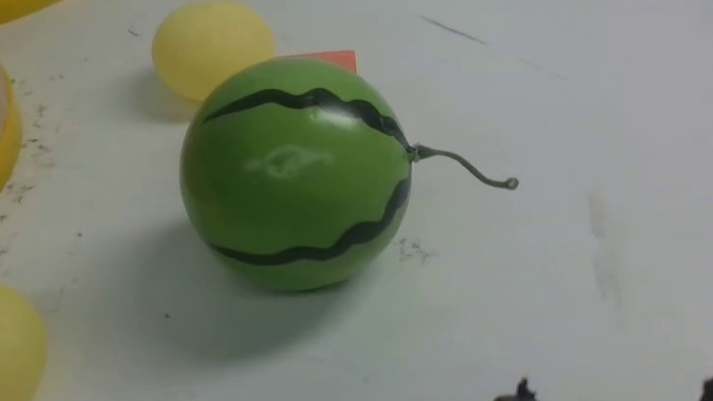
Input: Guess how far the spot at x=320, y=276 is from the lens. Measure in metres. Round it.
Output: 0.28 m.
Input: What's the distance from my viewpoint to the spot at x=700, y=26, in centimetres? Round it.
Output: 41 cm.
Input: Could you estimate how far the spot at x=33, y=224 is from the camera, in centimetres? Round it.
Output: 34 cm.
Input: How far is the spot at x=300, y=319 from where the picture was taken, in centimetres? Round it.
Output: 29 cm.
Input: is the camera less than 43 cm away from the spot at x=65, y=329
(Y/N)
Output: Y.
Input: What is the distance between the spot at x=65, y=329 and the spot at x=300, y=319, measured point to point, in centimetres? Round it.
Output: 8 cm.
